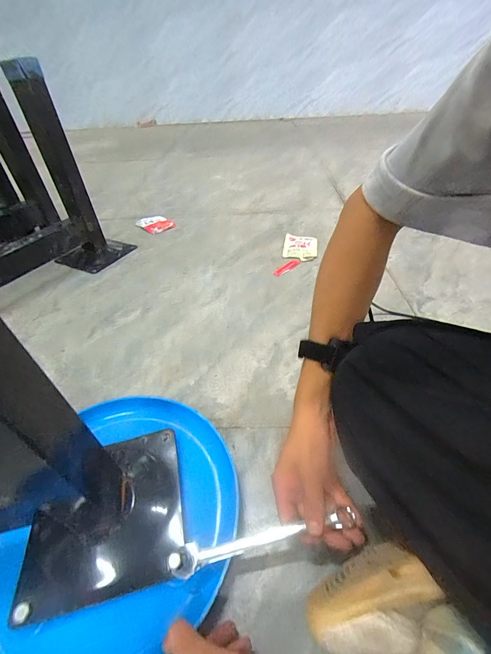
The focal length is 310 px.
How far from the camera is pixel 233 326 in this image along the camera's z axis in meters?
0.60

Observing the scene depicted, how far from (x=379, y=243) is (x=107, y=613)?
45.6 centimetres

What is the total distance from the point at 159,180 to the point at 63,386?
112.0 cm

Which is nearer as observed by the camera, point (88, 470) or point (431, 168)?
point (431, 168)

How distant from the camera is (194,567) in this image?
0.30 metres

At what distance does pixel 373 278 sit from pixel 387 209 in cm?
7.1

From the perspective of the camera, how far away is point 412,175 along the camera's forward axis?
0.26 metres

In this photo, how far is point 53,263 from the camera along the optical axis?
0.80 meters

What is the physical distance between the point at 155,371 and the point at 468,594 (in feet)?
1.49

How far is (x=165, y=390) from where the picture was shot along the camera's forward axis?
0.50 metres

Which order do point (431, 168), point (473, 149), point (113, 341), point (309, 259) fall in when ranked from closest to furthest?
1. point (473, 149)
2. point (431, 168)
3. point (113, 341)
4. point (309, 259)

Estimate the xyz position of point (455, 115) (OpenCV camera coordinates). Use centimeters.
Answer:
(15.6, -15.7, 22.8)

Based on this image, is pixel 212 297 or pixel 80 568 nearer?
pixel 80 568

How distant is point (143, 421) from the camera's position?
44.2 centimetres

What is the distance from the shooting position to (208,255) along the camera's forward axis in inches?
32.53

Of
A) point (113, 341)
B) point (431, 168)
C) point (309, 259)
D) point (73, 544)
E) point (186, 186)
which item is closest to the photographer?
point (431, 168)

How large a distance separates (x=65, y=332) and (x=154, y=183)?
94.6cm

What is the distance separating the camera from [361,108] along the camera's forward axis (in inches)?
89.36

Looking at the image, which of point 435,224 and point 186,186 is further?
point 186,186

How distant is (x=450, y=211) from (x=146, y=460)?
42.5cm

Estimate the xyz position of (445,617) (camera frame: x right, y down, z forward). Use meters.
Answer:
(0.147, 0.213, 0.226)

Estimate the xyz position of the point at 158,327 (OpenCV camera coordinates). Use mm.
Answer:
(-173, 2, 613)

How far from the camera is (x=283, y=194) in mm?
1158
